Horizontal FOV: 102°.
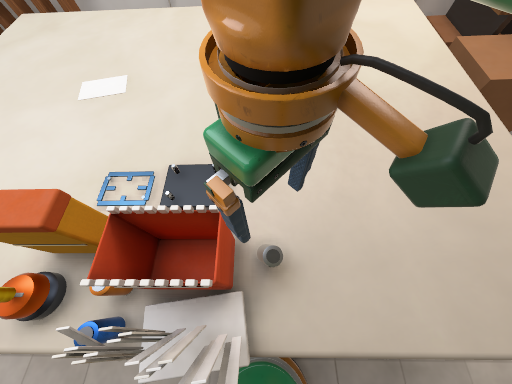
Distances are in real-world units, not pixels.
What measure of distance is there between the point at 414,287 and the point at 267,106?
579mm

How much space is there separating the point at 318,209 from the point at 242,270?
0.826ft

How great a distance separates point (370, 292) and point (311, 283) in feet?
0.426

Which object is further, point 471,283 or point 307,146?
point 471,283

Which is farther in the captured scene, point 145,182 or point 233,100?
point 145,182

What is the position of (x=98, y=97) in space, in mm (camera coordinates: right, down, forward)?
(-604, -362, 798)

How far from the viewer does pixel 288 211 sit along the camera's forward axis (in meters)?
0.559

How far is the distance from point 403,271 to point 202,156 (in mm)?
613

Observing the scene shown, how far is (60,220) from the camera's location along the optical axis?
362mm

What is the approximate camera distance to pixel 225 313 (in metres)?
0.431

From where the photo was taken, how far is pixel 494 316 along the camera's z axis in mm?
436

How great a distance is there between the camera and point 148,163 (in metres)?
0.647

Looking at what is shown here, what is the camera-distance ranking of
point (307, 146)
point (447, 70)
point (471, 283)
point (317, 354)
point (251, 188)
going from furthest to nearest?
1. point (447, 70)
2. point (471, 283)
3. point (317, 354)
4. point (307, 146)
5. point (251, 188)

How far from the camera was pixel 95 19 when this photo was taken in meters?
1.078

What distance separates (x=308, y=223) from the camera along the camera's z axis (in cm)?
54.2

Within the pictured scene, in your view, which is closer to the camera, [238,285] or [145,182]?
[238,285]

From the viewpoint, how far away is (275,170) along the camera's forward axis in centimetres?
12.6

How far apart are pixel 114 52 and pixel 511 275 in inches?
60.31

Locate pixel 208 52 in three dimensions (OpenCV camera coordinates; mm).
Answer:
(-23, -68, 101)

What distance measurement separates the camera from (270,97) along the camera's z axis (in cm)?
7.4

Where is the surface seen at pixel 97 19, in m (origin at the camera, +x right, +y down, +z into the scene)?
(-0.821, -0.893, 1.078)

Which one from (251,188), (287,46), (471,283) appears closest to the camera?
(287,46)

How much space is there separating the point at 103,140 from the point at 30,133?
0.908 feet
